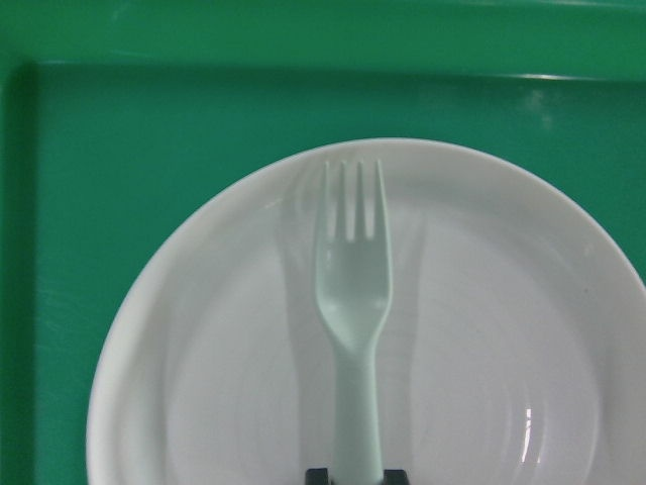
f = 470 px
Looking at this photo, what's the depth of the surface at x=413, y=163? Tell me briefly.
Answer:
I'd estimate 15.0cm.
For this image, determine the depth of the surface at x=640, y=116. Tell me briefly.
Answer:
I'd say 17.3cm.
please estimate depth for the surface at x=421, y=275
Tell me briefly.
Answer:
That's 16.2cm.
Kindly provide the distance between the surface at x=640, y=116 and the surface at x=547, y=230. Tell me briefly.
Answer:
I'd say 6.2cm.
